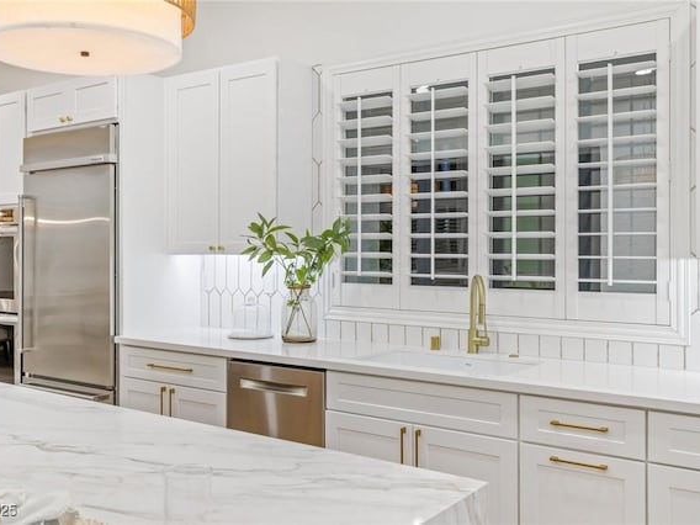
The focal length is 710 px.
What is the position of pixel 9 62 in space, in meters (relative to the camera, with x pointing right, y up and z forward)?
(-0.89, 0.52, 1.86)

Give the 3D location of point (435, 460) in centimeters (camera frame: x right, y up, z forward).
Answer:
(32, -75, 270)

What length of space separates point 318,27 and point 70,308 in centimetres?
208

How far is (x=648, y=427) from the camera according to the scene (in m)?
2.27

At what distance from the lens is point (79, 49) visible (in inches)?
71.7

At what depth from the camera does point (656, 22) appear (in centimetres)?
284

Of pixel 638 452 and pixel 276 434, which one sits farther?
pixel 276 434

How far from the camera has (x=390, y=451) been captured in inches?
111

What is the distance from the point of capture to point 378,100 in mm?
3549

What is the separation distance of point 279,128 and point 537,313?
1.54 metres

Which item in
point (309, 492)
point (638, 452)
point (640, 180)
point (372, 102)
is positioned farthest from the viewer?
point (372, 102)

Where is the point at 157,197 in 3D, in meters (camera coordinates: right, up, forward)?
(-1.08, 0.36, 3.99)

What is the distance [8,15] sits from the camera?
166 centimetres

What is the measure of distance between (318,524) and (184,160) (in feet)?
10.00

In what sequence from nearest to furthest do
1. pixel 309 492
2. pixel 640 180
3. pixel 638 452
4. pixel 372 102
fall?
pixel 309 492 → pixel 638 452 → pixel 640 180 → pixel 372 102

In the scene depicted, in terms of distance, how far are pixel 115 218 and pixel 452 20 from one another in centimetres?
202

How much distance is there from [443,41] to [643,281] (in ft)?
4.82

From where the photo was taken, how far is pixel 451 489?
1.33 metres

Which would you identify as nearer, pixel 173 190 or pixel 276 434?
pixel 276 434

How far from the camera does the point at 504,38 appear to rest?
10.4 feet

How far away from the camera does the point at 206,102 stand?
12.5ft

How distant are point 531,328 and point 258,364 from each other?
4.02 feet

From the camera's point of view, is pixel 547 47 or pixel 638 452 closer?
pixel 638 452
